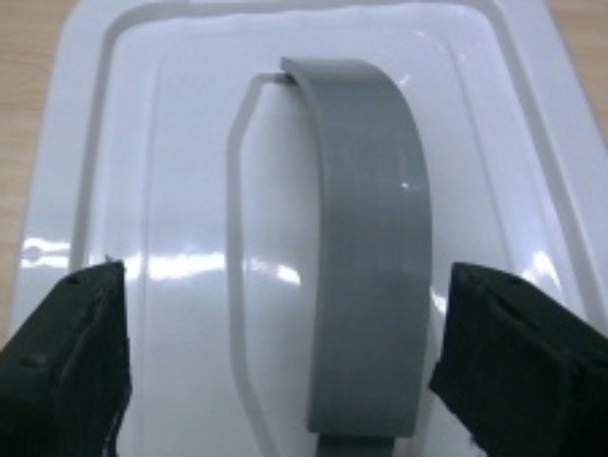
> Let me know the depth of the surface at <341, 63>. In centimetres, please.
17.0 centimetres
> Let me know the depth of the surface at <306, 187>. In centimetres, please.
17.7 centimetres
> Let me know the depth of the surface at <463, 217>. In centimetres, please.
17.6 centimetres
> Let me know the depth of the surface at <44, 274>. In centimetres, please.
15.8 centimetres
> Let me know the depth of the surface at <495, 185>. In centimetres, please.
18.2 centimetres
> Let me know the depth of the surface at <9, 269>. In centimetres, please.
16.8 centimetres
